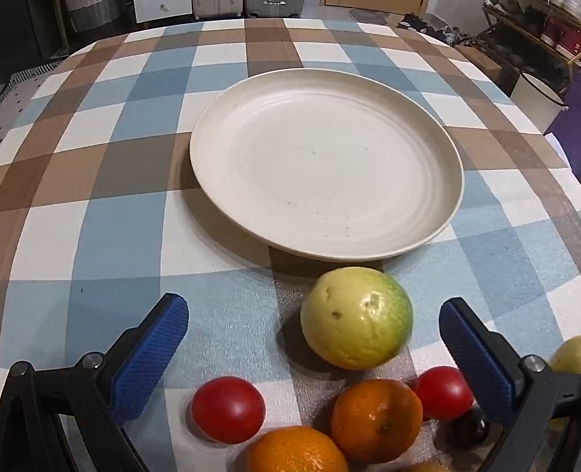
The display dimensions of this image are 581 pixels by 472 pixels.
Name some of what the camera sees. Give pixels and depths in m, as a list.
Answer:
- cream plate [326, 170]: 0.217 m

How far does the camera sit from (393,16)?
190.8 centimetres

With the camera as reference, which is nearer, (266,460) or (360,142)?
(266,460)

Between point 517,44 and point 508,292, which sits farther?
point 517,44

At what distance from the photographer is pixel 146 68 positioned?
307 millimetres

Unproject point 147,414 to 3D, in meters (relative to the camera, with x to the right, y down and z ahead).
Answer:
(-0.076, 0.095, 0.126)

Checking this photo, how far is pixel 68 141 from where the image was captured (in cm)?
22.9

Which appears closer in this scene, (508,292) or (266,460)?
(266,460)

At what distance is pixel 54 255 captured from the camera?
16.8 centimetres

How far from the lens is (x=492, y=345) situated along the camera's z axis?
75mm

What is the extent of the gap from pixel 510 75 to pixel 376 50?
1.38 meters

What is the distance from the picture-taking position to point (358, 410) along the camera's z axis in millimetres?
110

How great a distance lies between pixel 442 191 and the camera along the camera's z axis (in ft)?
0.67

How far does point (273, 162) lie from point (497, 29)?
1972mm

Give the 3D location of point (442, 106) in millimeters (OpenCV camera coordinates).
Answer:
(174, -147, 294)

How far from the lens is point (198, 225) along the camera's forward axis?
0.19 meters

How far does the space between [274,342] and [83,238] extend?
0.485ft

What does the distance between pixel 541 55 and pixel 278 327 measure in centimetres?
182.9
